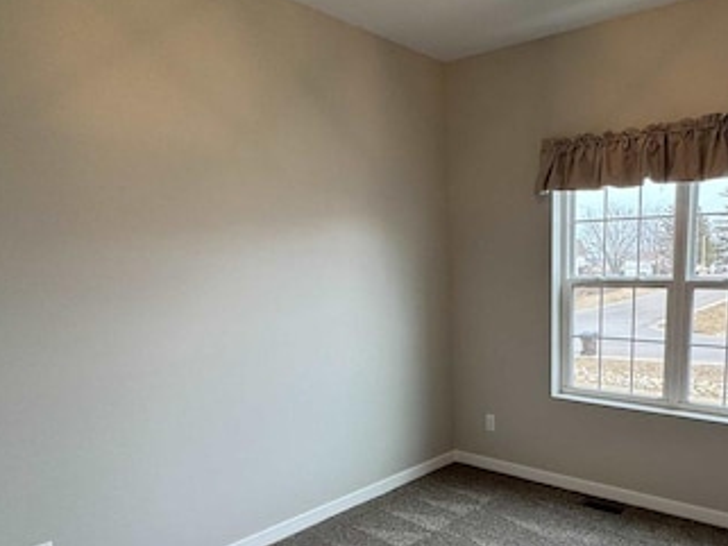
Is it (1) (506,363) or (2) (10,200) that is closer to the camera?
(2) (10,200)

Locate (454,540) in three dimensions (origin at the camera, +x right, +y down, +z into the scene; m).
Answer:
(0.44, 1.32, 2.69)

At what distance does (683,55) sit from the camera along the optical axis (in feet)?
8.88

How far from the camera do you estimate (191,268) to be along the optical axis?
2.73 metres

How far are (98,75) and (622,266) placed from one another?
2.46 m

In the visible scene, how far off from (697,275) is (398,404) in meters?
1.85

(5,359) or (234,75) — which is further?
(234,75)

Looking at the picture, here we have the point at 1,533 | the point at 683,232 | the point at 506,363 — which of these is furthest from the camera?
the point at 506,363

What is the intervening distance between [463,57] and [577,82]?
2.63 ft

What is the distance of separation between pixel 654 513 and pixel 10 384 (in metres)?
2.88

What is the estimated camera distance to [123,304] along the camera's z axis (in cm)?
255

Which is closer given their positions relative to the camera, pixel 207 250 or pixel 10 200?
pixel 10 200

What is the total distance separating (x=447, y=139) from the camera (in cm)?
380

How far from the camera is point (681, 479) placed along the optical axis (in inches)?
105

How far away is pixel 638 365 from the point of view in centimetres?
296

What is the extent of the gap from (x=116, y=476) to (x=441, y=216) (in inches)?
89.6

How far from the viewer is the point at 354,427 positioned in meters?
3.28

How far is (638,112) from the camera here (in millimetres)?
2873

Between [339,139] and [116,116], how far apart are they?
3.47 feet

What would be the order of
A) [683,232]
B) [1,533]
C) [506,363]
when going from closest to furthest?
1. [1,533]
2. [683,232]
3. [506,363]

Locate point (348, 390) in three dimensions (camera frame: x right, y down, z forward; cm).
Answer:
(-6, 67, 326)

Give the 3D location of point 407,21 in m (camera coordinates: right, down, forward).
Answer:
(0.27, -1.23, 3.22)

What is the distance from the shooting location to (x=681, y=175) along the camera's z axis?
2.66m
